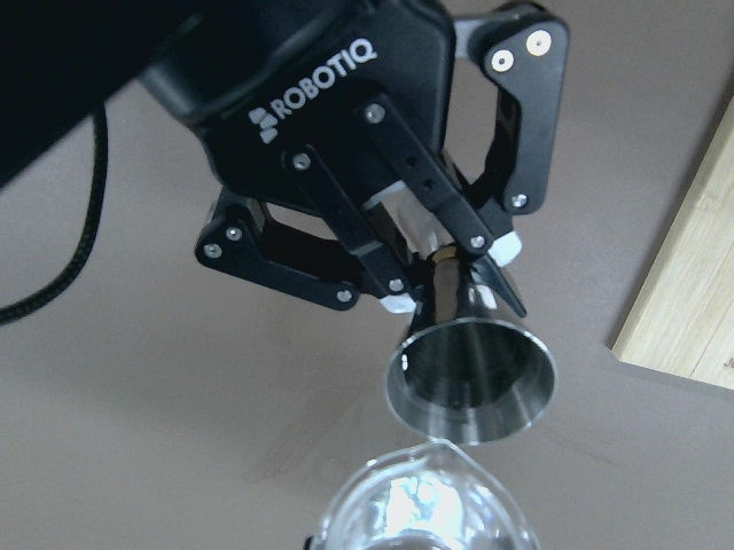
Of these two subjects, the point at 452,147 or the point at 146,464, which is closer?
the point at 452,147

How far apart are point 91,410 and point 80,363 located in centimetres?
5.3

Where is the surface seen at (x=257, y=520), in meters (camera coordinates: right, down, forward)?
(-0.117, 0.261, 0.558)

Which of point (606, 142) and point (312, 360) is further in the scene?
point (312, 360)

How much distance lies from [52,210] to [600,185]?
0.44m

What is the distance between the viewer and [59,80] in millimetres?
88

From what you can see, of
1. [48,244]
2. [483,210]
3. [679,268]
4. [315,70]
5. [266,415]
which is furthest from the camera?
[266,415]

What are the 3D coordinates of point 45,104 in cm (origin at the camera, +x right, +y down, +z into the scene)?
(-5.4, -2.8, 8.9)

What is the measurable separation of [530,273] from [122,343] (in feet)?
1.21

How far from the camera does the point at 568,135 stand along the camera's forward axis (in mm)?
396

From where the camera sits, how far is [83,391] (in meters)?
0.51

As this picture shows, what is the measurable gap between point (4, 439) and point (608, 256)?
60.2 cm

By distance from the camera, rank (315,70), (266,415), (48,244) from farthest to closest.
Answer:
(266,415) > (48,244) > (315,70)

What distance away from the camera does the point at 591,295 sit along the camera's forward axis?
442mm

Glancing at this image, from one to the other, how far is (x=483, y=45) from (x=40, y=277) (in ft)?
1.51

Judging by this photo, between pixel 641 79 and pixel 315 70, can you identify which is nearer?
pixel 315 70

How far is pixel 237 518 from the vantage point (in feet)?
1.83

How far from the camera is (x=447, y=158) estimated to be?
0.17m

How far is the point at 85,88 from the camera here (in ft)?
0.30

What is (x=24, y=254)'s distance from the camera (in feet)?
1.50

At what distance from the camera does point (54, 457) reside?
0.54 m

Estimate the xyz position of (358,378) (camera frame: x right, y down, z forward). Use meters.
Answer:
(-0.009, 0.097, 0.486)

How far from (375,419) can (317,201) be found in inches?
15.06
